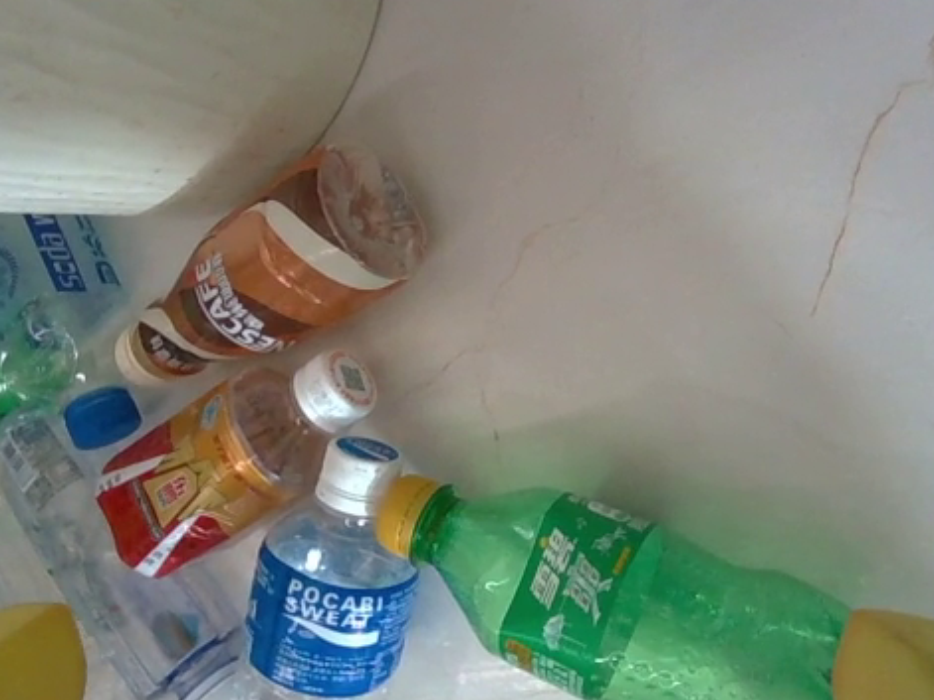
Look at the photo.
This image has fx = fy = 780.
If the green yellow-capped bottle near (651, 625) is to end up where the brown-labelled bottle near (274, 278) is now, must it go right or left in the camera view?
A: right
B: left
B
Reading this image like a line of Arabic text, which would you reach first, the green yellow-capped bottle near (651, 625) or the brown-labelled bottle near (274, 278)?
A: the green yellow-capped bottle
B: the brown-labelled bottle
A
